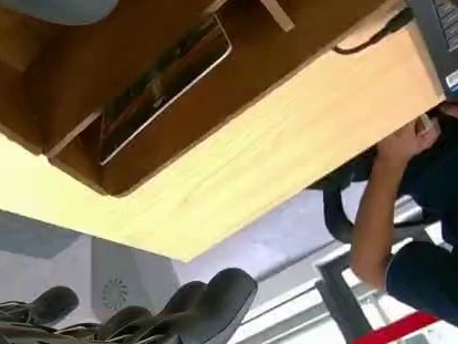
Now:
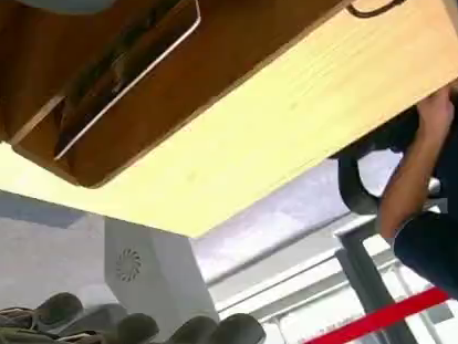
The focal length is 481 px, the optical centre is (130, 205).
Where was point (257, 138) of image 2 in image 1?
[247, 165]
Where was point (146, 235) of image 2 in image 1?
[133, 262]
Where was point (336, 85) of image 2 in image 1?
[320, 116]
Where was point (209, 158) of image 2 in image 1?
[203, 183]
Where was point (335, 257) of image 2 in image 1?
[315, 288]
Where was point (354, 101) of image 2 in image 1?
[336, 131]
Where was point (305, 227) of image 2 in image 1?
[286, 258]
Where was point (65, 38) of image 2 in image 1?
[100, 64]
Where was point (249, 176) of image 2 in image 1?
[239, 201]
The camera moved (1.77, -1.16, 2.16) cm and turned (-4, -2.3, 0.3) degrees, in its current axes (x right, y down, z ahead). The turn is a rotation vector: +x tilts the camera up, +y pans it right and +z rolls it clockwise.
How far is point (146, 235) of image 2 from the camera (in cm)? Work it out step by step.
Match in image 1: (133, 262)
Lens distortion: small
Corrected for the turn = (133, 262) rotated by (4, 2.3, -0.3) degrees = (152, 228)
Disparity in y = 228 − 235 = -7 px, too small to triangulate
Depth by eye ≈ 139.5 cm
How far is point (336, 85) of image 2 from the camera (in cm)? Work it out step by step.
Match in image 1: (320, 116)
Lens distortion: small
Corrected for the turn = (320, 116) rotated by (4, 2.3, -0.3) degrees = (345, 78)
Disparity in x = 345 − 336 = 9 px, too small to triangulate
Depth by eye ≈ 41.1 cm
